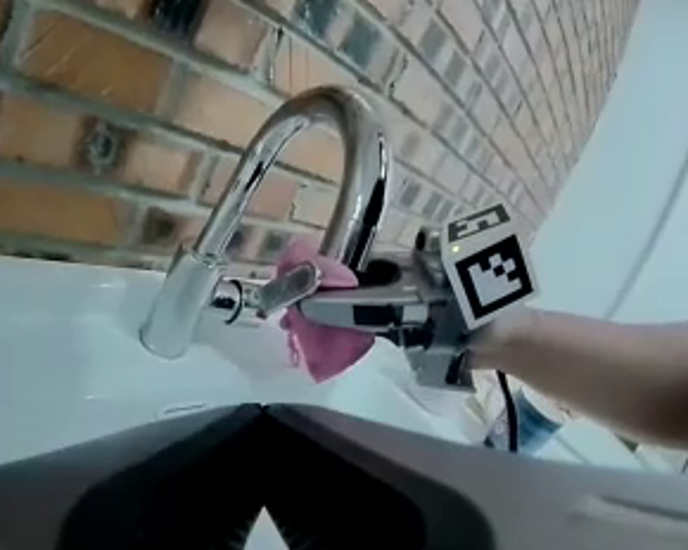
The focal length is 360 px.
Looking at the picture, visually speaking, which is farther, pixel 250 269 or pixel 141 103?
pixel 250 269

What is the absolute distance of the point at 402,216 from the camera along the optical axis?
0.581 m

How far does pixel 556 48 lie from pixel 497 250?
0.681 m

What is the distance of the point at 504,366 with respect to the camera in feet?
1.079

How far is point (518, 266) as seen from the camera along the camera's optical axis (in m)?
0.274

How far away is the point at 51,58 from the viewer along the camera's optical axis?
0.156 m

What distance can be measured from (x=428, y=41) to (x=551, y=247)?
1.135m

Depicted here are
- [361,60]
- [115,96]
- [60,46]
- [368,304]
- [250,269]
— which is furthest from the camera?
[250,269]

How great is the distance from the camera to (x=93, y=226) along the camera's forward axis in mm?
252

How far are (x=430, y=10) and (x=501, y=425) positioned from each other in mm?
526

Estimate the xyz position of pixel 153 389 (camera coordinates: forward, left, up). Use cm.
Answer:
(27.1, 15.5, -10.3)

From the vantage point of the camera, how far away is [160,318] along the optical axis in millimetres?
281

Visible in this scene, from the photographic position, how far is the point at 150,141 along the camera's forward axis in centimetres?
24.4

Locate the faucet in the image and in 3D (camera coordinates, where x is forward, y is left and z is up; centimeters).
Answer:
(364,181), at (15.6, -1.0, 4.1)

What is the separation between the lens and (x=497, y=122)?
0.625 metres

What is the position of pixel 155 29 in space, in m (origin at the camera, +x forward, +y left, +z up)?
(0.193, 0.127, 0.176)

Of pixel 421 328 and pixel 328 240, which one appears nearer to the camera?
pixel 328 240

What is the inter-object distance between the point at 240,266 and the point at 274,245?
48 millimetres
